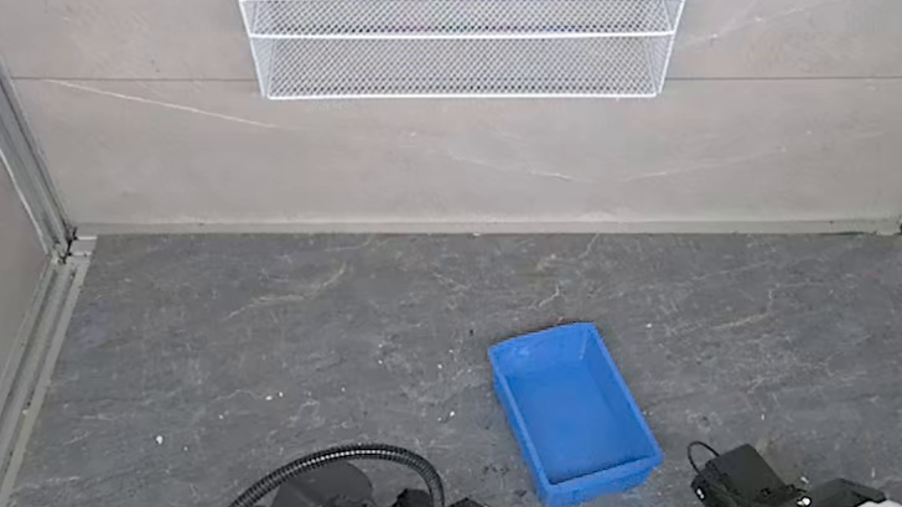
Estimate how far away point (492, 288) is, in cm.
117.8
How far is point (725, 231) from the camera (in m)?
1.263
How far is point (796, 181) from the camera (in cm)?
122.0
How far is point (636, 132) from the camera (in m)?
1.162
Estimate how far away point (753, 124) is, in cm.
114.4
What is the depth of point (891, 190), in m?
1.240
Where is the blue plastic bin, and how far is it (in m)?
(581, 430), 1.041 m
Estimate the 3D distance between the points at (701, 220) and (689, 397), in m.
0.320
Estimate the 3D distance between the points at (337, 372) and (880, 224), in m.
0.794
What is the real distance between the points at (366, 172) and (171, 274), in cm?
28.9
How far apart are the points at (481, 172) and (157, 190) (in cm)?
43.8
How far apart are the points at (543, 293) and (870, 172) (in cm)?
47.5
